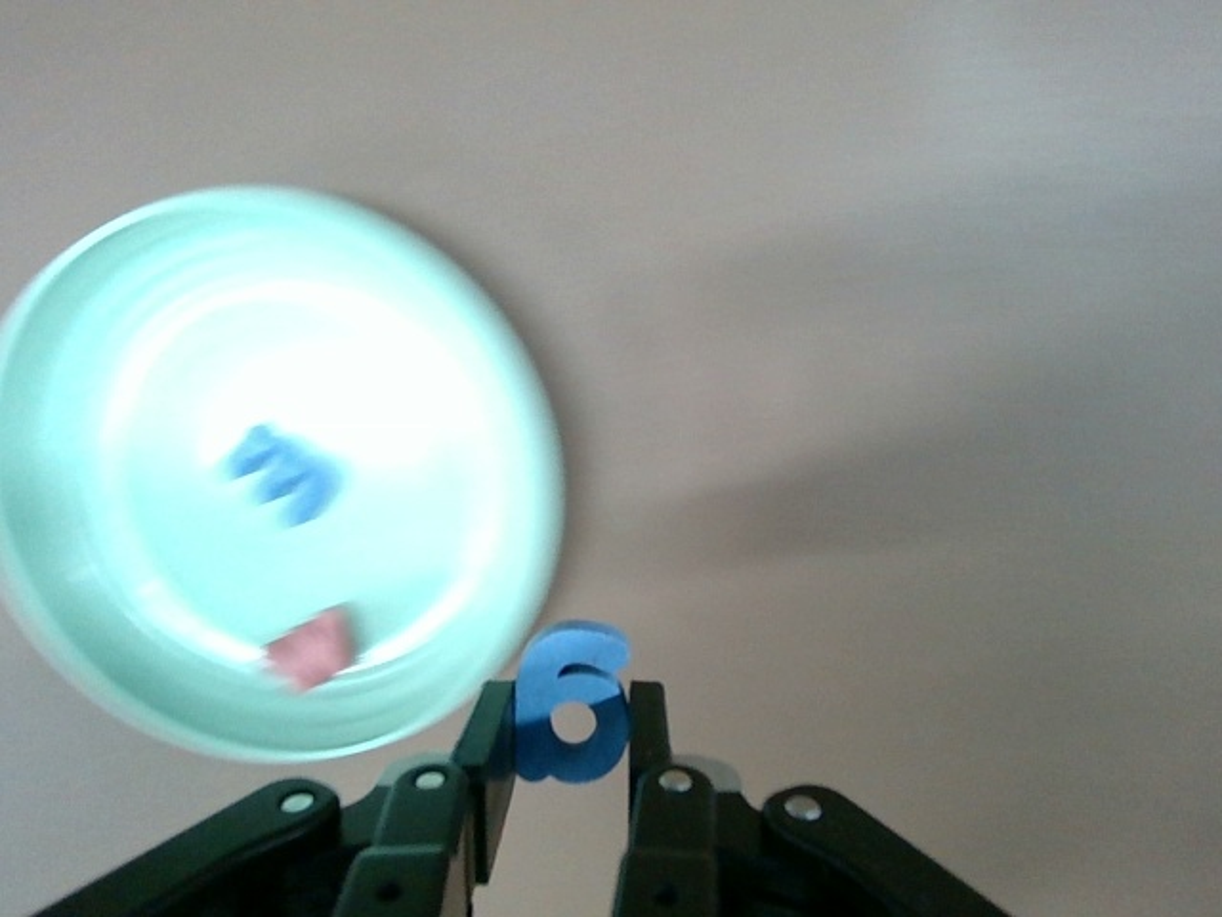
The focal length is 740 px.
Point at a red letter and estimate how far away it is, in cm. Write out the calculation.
Location: (312, 646)
Endpoints: (300, 625), (329, 676)
Size in pixels = sqrt((329 - 300)^2 + (676 - 625)^2) = 59 px
Actual size ≈ 2.3 cm
Distance = focal length * actual size / size in pixels = 740 * 2.3 / 59 = 28.8 cm
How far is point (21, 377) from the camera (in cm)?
25.8
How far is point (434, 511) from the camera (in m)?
0.271
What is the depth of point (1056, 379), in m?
0.262
